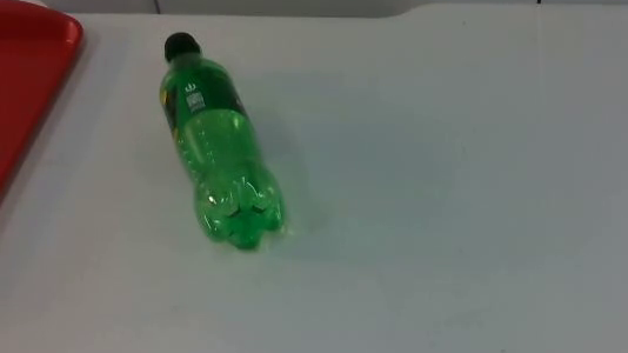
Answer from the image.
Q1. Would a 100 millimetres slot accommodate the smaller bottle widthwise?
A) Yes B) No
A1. A

